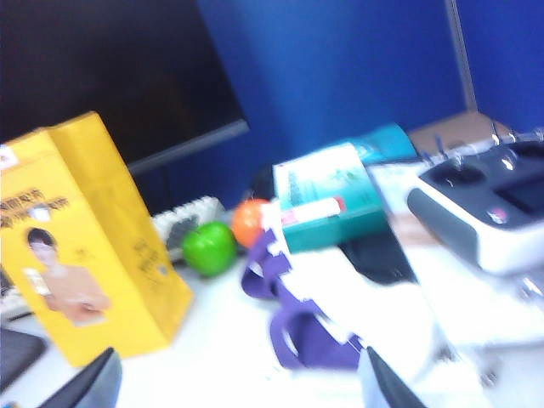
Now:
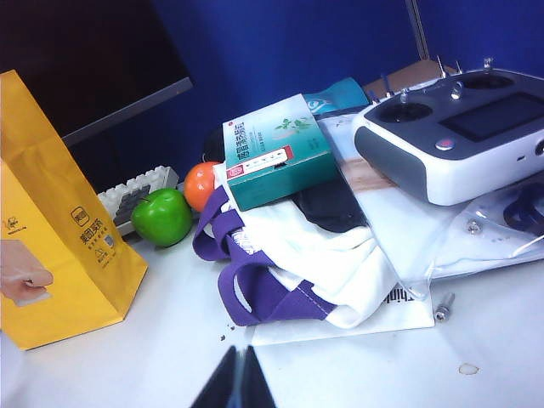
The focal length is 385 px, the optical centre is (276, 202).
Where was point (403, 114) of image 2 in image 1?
[457, 179]
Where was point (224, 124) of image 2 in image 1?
[275, 166]
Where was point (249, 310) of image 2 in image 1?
[296, 356]
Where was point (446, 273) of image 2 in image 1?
[497, 342]
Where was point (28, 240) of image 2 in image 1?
[93, 268]
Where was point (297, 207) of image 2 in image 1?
[345, 256]
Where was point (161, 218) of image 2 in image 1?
[210, 250]
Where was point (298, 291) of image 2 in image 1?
[345, 342]
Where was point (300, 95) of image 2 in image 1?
[350, 145]
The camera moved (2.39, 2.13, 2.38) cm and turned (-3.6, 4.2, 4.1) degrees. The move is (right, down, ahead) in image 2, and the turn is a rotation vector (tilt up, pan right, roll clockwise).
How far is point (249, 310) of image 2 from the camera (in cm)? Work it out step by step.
Match in image 1: (296, 356)
Lens distortion: small
With the camera's turn undone = (296, 356) rotated by (3.6, -4.2, -4.1) degrees = (277, 328)
Shift in x = 277 - 249 = 28 px
Pixels from centre = 277 - 276 = 1 px
Depth = (focal length · move right - pixels from centre · move ahead) / shift = (385 · 2.39 - 1 · 2.38) / 28 = (920.15 - 2.38) / 28 = 917.77 / 28 = 32.8 cm
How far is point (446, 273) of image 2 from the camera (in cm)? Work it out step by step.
Match in image 1: (497, 342)
Lens distortion: small
With the camera's turn undone = (497, 342) rotated by (3.6, -4.2, -4.1) degrees = (465, 296)
Shift in y = 296 - 273 = 23 px
Pixels from centre = 296 - 202 = 94 px
Depth = (focal length · move down - pixels from centre · move ahead) / shift = (385 · 2.13 - 94 · 2.38) / 23 = (820.05 - 223.72) / 23 = 596.33 / 23 = 25.9 cm
